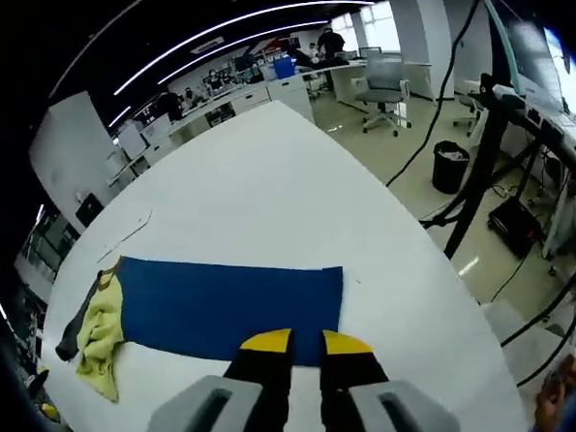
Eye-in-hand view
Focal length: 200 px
Query: Could you estimate how far the spot at pixel [224, 231] is from the camera in centimetres? Just the number.
Result: 28.0
Query: the camera and the blue panel near [228, 312] less than 30 centimetres apart? Reply YES or NO.
Result: YES.
Query: What is the distance between the camera and the spot at pixel [390, 88] in centimetres? Just the number.
Result: 174.6
